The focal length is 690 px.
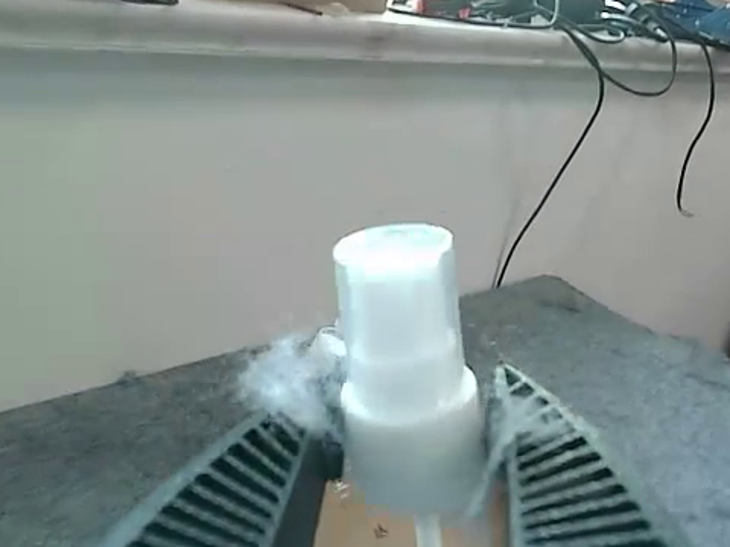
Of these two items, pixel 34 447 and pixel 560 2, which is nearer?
pixel 34 447

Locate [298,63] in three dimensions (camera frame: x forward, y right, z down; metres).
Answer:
(0.462, -0.044, -0.141)

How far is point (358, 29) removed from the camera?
0.452m

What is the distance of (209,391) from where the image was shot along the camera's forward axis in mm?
531

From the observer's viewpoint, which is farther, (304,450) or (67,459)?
(67,459)

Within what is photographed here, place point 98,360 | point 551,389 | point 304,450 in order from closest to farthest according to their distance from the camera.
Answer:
point 304,450, point 98,360, point 551,389

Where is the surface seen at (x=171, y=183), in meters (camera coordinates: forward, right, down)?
(0.454, -0.128, -0.060)

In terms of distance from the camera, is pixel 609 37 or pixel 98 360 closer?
pixel 98 360

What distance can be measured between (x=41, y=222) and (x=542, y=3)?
43.2 cm

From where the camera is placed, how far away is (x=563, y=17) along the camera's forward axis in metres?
0.604

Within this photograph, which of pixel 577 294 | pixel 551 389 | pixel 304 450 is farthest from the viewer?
pixel 577 294

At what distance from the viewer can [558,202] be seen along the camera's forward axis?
2.239ft

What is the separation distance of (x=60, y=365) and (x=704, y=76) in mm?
676

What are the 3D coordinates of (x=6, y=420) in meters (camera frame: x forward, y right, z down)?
(0.466, -0.243, 0.099)

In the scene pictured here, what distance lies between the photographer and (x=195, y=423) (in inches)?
19.30

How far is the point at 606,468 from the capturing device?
0.100 metres

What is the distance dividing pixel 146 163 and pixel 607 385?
1.294ft

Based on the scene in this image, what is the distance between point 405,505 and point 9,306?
39.2 cm

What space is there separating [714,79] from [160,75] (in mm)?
598

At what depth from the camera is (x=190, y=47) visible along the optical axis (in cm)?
40.0

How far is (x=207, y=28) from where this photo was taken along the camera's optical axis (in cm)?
39.4

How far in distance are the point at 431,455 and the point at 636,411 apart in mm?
473

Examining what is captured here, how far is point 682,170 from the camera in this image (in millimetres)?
783
